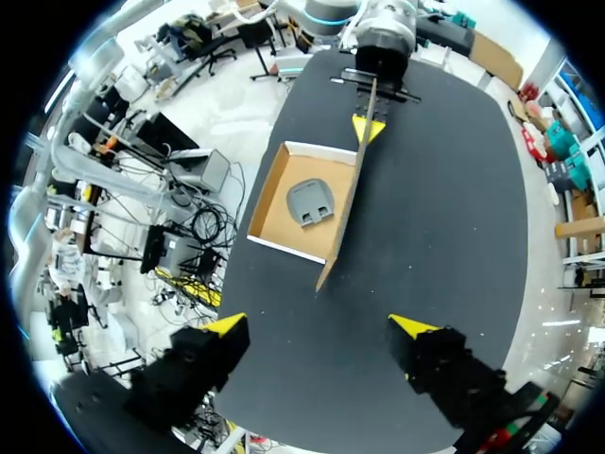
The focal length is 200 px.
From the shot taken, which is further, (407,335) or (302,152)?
(302,152)

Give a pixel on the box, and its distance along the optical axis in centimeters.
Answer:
[266,194], 34.9 centimeters

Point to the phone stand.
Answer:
[309, 202]

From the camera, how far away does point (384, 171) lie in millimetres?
355

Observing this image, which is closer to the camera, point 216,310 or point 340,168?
point 340,168

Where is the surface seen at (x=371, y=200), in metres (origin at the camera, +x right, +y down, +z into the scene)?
(0.101, -0.077, 0.351)

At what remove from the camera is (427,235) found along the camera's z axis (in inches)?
12.94

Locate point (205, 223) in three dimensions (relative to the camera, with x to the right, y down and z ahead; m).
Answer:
(-0.693, -0.118, 1.098)

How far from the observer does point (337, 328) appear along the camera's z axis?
326 millimetres

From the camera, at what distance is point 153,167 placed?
102.7 centimetres

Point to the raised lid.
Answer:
(345, 218)

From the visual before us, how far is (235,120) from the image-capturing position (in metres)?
1.359

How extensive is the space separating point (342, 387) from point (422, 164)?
1.565 feet

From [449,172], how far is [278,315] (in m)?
0.456

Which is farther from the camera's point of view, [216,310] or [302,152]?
[216,310]

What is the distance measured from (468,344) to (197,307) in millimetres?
1485

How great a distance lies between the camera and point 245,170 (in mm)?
1140

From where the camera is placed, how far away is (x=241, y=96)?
4.633ft

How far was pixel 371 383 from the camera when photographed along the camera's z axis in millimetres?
302

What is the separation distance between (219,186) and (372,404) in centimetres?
129.3
